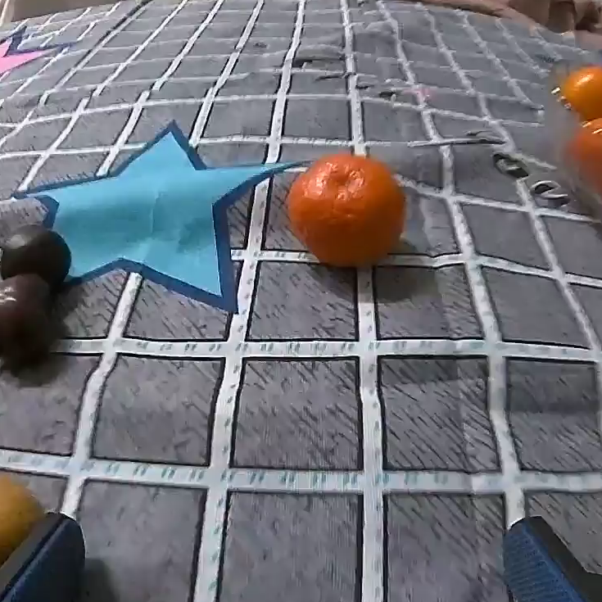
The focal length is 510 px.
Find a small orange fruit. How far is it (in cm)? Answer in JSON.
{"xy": [347, 206], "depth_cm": 15.0}
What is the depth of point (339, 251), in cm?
15.9
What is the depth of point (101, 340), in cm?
15.3
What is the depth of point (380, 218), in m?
0.152
